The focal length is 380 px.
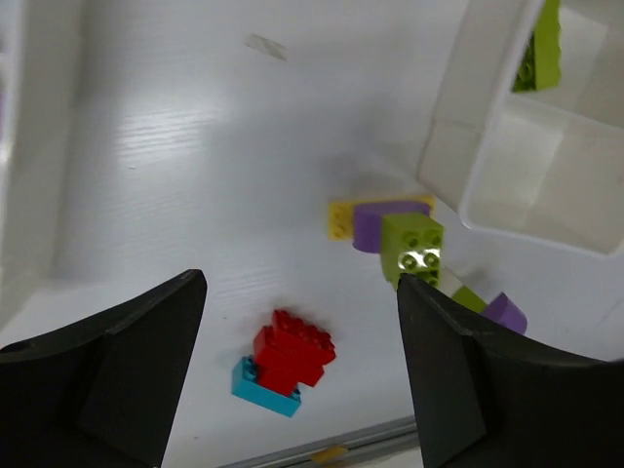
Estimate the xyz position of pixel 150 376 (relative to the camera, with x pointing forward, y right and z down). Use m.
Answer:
(0.103, -0.044, 0.038)

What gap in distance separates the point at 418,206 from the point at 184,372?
22.9 centimetres

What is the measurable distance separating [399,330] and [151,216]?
253 mm

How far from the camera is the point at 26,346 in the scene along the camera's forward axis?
0.074 m

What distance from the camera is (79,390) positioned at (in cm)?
7.2

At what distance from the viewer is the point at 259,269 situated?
33.6 cm

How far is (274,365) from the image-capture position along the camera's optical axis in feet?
1.094

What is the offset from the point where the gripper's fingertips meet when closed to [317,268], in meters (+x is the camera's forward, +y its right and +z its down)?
(0.195, 0.011, 0.011)

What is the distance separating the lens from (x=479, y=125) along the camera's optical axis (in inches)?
9.50

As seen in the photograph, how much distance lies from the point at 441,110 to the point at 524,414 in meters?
0.286

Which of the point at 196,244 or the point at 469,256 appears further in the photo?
the point at 469,256

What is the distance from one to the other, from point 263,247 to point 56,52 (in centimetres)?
19.2

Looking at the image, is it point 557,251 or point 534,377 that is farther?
point 557,251

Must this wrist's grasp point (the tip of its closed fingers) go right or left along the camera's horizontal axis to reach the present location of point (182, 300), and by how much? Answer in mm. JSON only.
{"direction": "left", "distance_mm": 37}

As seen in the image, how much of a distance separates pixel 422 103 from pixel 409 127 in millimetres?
21

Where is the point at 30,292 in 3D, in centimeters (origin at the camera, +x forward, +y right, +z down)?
(26.6, -19.8, 3.8)

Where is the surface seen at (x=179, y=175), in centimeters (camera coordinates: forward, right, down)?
(30.0, -10.4, -4.9)

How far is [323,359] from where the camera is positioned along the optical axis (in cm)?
34.0

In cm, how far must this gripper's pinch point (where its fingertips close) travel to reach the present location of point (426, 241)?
13.6

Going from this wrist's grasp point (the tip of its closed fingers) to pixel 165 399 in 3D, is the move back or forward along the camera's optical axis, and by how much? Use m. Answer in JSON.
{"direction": "back", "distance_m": 0.036}

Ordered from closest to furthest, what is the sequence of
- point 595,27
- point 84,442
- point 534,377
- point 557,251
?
1. point 534,377
2. point 84,442
3. point 595,27
4. point 557,251

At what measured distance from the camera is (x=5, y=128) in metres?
0.189

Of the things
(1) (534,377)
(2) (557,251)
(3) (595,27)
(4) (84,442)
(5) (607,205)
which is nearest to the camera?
(1) (534,377)

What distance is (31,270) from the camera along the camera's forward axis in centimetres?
25.9

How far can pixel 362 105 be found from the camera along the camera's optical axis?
30.6 centimetres

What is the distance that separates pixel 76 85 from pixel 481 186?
1.082 feet
